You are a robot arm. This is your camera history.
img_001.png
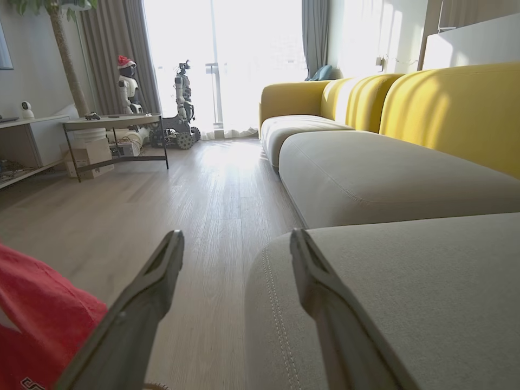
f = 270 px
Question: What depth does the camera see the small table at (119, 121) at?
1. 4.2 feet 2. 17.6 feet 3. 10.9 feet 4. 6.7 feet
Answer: 4.

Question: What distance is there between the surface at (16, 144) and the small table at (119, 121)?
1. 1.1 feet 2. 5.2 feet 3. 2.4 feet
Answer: 3.

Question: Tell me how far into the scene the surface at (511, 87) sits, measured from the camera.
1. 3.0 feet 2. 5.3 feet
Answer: 1.

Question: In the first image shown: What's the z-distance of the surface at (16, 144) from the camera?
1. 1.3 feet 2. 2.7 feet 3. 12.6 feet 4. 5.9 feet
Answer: 4.

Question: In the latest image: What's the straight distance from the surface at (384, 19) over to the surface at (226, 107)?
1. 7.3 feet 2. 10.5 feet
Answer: 1.

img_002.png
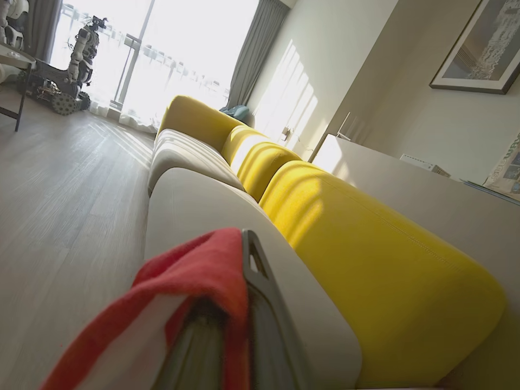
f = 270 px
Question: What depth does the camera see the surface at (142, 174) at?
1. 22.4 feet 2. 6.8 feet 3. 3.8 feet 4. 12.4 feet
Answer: 2.

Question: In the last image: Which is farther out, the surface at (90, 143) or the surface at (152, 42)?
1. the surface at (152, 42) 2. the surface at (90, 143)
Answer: 1.

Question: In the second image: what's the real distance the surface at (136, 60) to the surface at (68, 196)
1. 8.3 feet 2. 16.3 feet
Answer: 1.

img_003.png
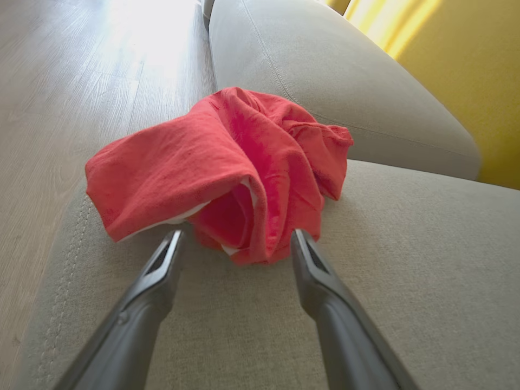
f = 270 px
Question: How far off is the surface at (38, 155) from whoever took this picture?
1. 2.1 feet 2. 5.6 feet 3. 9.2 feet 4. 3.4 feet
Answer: 1.

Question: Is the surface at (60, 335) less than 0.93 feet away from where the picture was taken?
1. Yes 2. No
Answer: 1.

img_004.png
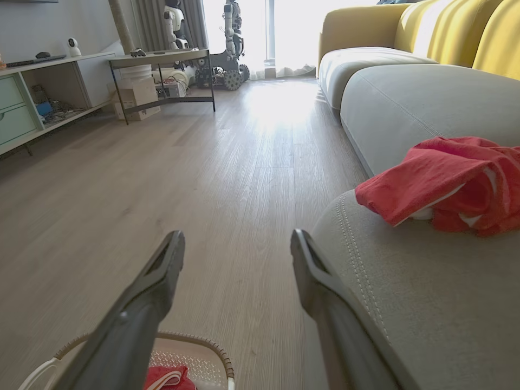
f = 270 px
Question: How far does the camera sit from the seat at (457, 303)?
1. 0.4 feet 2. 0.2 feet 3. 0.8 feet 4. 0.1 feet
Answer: 3.

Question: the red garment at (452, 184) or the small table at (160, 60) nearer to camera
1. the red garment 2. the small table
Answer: 1.

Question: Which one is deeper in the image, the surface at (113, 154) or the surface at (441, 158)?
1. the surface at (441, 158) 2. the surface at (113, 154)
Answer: 2.

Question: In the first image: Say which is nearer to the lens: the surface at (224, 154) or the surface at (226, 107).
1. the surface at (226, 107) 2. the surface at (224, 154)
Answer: 2.

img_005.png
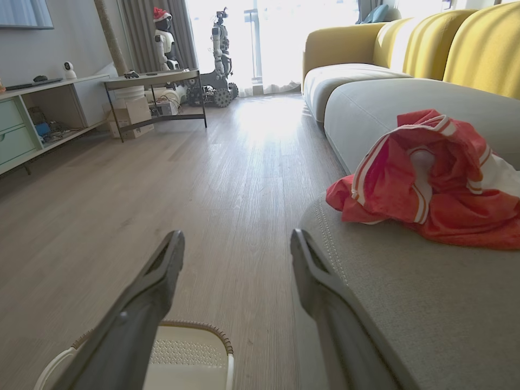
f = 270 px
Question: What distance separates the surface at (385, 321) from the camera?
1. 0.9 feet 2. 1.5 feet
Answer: 1.

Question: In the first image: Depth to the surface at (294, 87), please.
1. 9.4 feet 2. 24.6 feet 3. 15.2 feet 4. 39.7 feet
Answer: 1.

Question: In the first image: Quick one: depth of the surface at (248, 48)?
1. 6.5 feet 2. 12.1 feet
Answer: 2.

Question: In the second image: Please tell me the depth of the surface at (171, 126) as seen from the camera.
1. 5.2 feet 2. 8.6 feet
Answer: 2.

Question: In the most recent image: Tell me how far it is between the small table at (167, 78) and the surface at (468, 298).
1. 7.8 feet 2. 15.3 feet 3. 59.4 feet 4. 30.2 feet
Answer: 1.

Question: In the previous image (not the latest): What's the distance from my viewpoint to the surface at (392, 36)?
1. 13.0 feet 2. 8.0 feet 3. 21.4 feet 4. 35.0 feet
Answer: 2.

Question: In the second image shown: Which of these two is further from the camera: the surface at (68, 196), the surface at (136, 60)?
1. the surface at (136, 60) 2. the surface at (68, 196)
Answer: 1.

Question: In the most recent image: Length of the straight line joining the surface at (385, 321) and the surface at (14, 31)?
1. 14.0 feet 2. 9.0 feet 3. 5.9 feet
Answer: 2.

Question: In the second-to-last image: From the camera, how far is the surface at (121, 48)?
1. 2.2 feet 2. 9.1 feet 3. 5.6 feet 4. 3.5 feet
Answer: 2.

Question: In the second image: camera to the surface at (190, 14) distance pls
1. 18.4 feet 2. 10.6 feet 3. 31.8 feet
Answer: 2.

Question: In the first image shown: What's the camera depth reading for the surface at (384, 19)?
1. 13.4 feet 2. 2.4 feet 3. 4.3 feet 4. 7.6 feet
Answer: 4.

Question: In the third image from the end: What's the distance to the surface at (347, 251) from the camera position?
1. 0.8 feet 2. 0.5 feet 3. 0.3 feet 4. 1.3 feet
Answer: 1.

